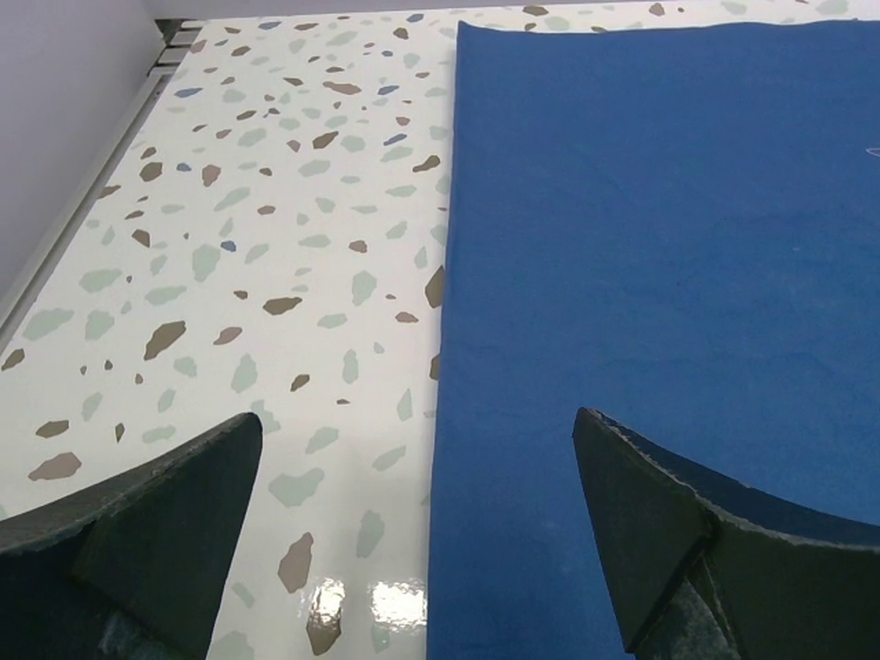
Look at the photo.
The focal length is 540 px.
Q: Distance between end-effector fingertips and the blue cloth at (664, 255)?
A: 17.7 cm
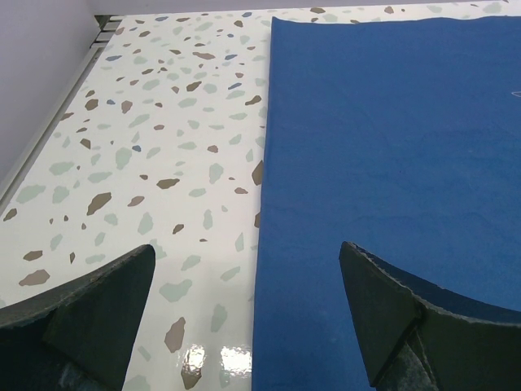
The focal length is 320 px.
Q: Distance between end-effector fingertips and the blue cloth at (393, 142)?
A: 18.8 cm
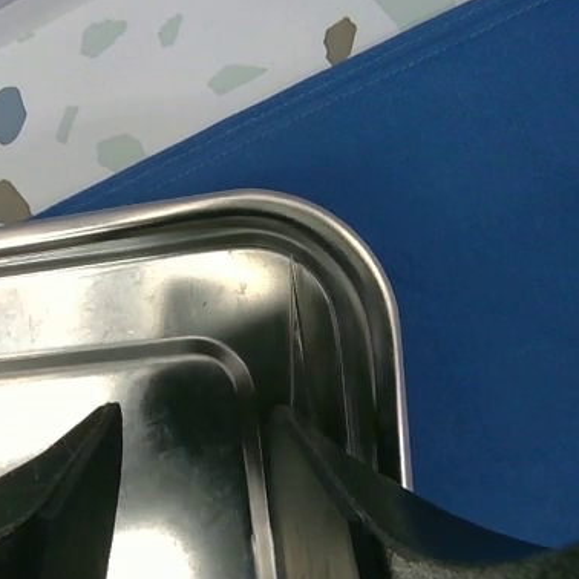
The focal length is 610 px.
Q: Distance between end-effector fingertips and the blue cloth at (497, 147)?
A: 10.1 cm
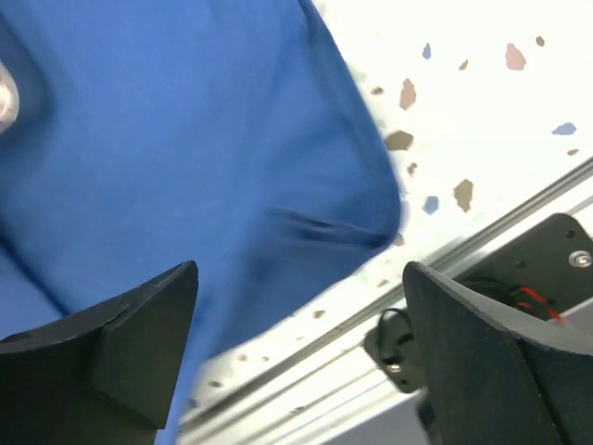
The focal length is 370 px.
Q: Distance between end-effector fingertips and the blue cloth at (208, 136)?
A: 20.2 cm
